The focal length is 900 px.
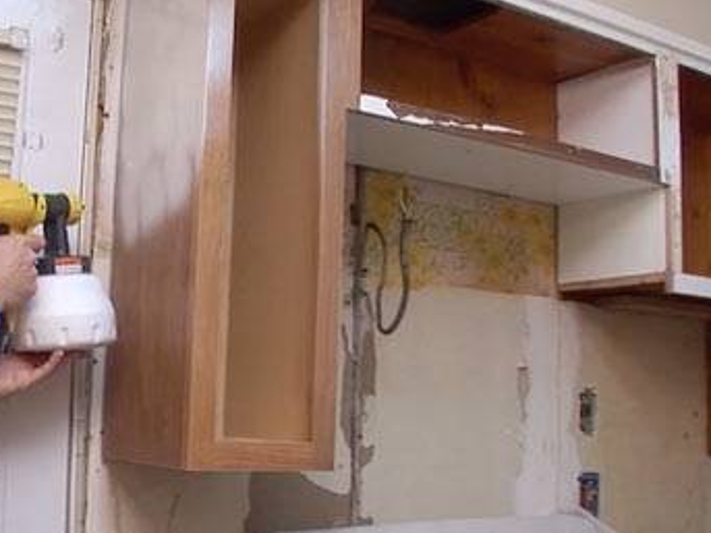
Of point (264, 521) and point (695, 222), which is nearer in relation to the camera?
point (264, 521)

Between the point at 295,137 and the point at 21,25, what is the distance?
45 cm

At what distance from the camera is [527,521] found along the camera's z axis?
180 cm

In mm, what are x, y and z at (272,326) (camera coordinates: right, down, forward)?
(-121, 88, 1307)

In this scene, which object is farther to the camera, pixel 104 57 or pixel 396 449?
pixel 396 449

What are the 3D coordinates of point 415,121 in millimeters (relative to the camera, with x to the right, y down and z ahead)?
(93, -232, 1484)

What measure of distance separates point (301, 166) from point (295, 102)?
113 mm

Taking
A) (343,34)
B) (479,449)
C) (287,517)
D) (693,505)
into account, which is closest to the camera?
(343,34)

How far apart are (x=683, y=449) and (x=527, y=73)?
104 cm

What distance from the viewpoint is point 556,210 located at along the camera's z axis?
211 cm

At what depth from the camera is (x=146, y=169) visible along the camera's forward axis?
4.23 feet

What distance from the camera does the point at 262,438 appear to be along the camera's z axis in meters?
1.23

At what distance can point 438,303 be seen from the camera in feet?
6.11

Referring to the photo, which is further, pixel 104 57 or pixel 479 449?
pixel 479 449

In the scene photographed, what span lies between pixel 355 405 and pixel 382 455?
0.12 metres

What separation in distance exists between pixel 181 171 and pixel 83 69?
0.30 m

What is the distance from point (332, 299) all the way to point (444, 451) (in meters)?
0.72

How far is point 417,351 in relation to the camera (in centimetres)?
181

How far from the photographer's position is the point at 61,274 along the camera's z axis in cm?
112

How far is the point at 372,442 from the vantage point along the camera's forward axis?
172 centimetres

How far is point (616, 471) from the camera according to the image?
217 centimetres

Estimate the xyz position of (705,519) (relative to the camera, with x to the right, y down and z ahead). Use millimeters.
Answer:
(878, 643, 2391)

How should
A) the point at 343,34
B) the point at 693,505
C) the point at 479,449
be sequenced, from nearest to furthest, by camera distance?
1. the point at 343,34
2. the point at 479,449
3. the point at 693,505
